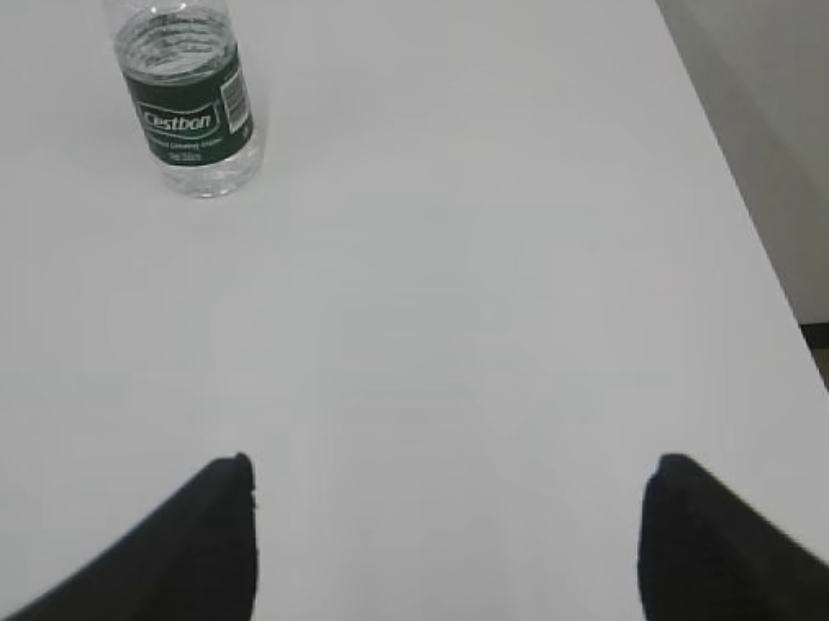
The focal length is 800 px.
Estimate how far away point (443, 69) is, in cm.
54.5
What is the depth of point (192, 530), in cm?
9.2
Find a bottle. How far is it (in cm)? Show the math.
Pixel: (185, 90)
Edge pixels: (126, 83), (238, 54)
Apparent span = sqrt((238 - 126)^2 + (83 - 54)^2) = 116 px
True span: about 5.8 cm
Depth = focal length * true span / apparent span = 800 * 5.8 / 116 = 40.0 cm
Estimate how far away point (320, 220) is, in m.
0.459
